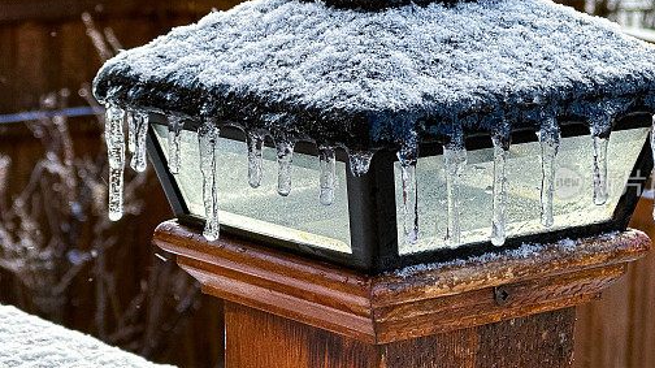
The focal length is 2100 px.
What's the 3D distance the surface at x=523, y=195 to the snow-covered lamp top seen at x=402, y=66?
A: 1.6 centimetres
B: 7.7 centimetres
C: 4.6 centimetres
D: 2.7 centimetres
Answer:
B
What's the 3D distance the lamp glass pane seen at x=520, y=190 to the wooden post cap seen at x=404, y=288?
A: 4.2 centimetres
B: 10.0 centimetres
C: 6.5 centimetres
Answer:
C
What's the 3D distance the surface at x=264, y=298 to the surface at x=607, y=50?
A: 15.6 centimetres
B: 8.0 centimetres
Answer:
A
